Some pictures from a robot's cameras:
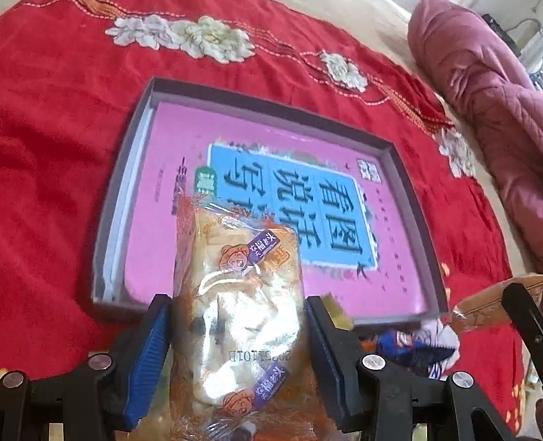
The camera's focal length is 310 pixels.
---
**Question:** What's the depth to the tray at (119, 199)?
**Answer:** ~0.210 meters

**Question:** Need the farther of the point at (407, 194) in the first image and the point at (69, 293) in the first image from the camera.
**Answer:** The point at (407, 194) in the first image

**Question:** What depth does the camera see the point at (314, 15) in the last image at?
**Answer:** ~0.610 meters

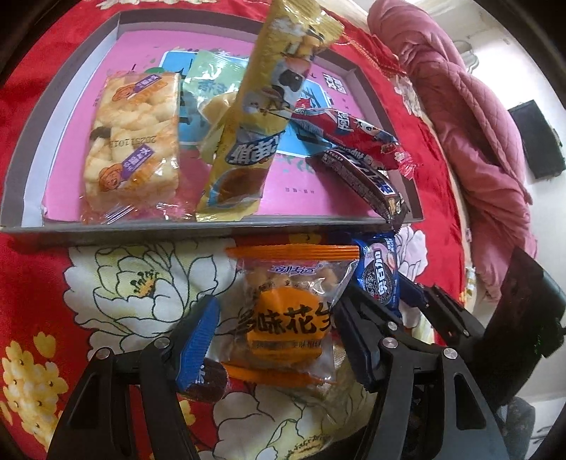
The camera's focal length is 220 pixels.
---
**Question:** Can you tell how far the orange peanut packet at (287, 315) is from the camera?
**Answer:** ~0.093 meters

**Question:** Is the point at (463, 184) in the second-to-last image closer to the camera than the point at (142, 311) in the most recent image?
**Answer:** Nope

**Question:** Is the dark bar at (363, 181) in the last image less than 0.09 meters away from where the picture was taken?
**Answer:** Nope

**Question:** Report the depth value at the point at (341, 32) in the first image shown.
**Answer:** ~0.559 meters

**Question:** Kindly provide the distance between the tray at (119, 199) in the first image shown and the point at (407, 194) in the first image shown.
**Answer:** ~0.306 meters

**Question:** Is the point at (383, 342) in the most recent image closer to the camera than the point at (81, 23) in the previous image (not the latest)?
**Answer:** Yep

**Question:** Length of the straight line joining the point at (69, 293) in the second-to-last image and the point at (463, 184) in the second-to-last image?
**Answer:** ~0.609 meters

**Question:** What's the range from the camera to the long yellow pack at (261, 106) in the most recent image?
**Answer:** ~0.069 meters

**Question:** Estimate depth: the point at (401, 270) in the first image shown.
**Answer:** ~0.302 meters

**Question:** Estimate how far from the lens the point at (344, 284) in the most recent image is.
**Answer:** ~0.107 meters

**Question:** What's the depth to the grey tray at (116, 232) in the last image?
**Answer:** ~0.070 meters

